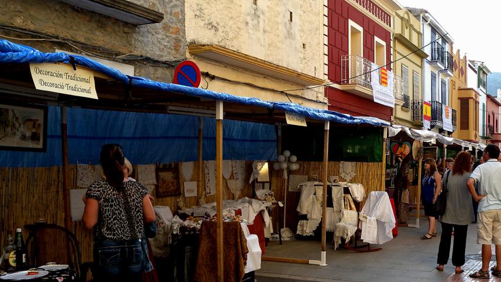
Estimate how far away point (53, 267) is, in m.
5.035
